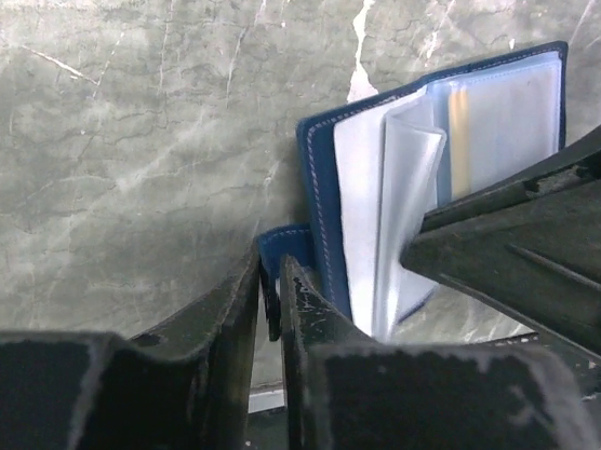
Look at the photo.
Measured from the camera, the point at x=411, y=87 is 17 centimeters away.
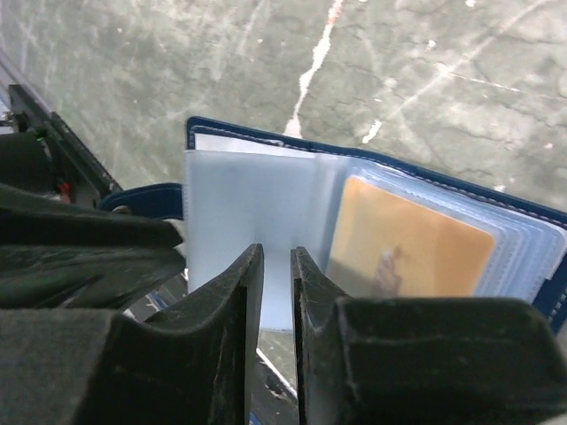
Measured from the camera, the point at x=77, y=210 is 15 centimeters away.
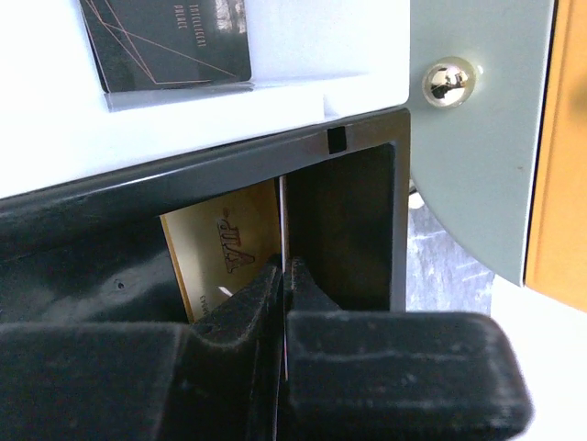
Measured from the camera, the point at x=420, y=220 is 29 centimeters away.
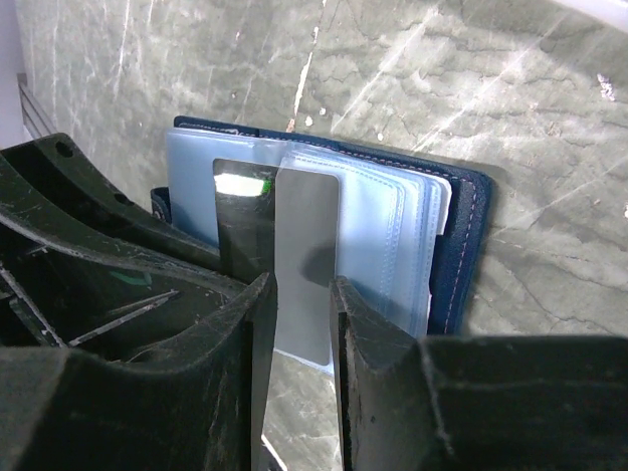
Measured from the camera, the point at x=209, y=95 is 21 centimeters away.
